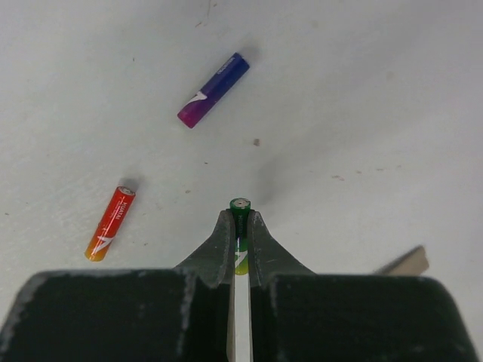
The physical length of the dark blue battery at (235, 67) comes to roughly 1.7 in.
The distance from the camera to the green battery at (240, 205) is 5.5 in.
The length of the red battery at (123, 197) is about 1.7 in.
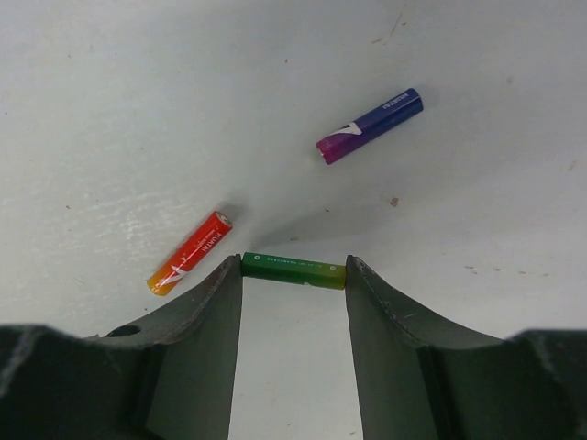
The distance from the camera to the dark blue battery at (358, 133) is 5.4 in.
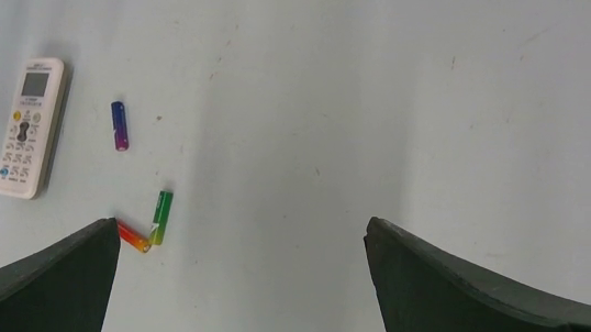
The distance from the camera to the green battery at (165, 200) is 13.4 in.
